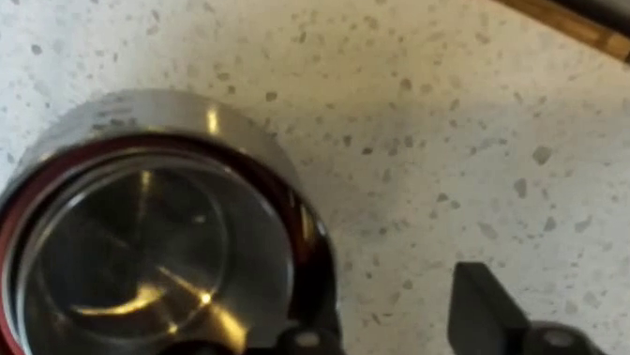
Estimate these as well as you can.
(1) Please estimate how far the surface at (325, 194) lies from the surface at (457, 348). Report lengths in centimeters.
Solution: 5.9
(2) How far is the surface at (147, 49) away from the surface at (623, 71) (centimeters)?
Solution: 12.6
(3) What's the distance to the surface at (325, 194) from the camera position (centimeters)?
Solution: 20.1
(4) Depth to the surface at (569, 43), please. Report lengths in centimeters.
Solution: 18.5
